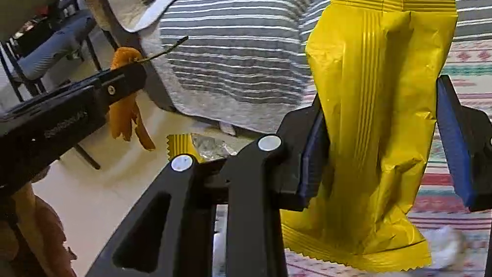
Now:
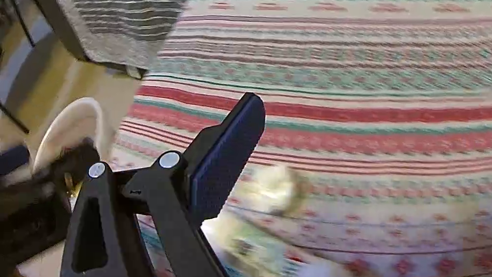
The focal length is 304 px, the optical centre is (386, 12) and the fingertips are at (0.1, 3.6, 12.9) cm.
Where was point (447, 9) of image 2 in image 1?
out of view
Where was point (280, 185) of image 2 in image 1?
[447, 245]
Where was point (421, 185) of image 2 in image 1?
out of view
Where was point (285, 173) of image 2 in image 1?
[451, 234]
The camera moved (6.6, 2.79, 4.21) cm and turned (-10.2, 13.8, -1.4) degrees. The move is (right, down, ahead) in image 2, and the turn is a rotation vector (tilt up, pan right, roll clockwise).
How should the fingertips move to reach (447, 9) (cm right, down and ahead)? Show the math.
Match in image 1: out of view, so can't triangulate
Depth ≈ 33.8 cm
Right of the camera = (x - centre x) · depth / focal length = (447 - 386) · 33.8 / 304 = 6.8 cm
Down from the camera = (y - centre y) · depth / focal length = (9 - 12) · 33.8 / 304 = -0.3 cm
Offset = (right, down, depth) - fingertips = (6.8, -0.3, 33.8) - (0.1, 3.6, 12.9) = (6.7, -3.9, 20.9) cm
Would closing now pinch that exact spot? no
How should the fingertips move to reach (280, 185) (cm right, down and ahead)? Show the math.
Match in image 1: (447, 245)
Lens distortion: too large to triangulate
Depth ≈ 17.8 cm
Right of the camera ≈ -7.4 cm
Down from the camera ≈ 12.1 cm
Offset = (right, down, depth) - fingertips = (-7.4, 12.1, 17.8) - (0.1, 3.6, 12.9) = (-7.5, 8.5, 4.9) cm
Would closing now pinch that exact spot? no
